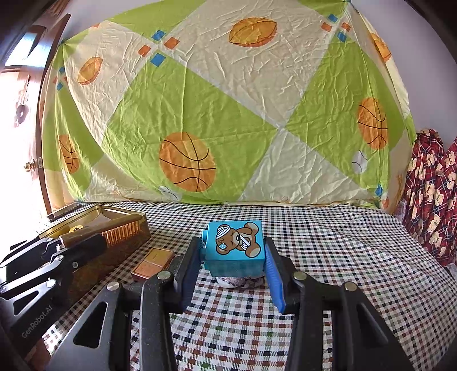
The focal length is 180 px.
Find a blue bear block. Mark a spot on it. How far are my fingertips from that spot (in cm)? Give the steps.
Where the fingertips would meet: pixel (232, 245), depth: about 12.9 cm
Blue bear block: pixel (234, 251), depth: about 10.7 cm
Ahead = object depth - fingertip depth = 10.7 - 12.9 = -2.2 cm
Right of the fingertips: about 0.1 cm
Down from the fingertips: about -0.2 cm
Straight-line distance = sqrt(ahead^2 + right^2 + down^2) = sqrt((-2.2)^2 + 0.1^2 + (-0.2)^2) = 2.2 cm
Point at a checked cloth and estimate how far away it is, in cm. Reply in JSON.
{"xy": [229, 329], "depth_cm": 15.0}
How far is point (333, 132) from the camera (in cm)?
38.4
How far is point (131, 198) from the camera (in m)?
0.517
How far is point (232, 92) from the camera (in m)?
0.376
